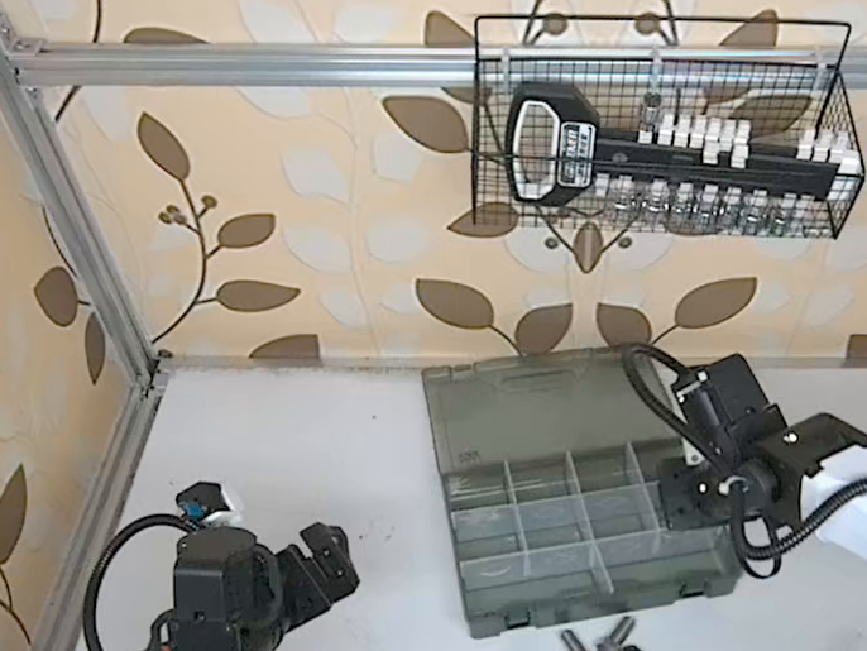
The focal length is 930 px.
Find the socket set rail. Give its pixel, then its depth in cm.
(662, 172), 85.8 cm
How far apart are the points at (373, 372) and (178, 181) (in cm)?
32.4
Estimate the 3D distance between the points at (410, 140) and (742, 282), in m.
0.446
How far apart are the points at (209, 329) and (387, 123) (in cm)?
39.8
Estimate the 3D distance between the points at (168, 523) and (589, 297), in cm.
62.5
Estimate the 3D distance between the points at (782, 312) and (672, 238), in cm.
18.8
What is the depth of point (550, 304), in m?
1.187
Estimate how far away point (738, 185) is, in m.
0.866
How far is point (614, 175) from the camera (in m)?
0.878
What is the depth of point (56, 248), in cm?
107.9
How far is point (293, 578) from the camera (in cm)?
77.7
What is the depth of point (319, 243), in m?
1.125
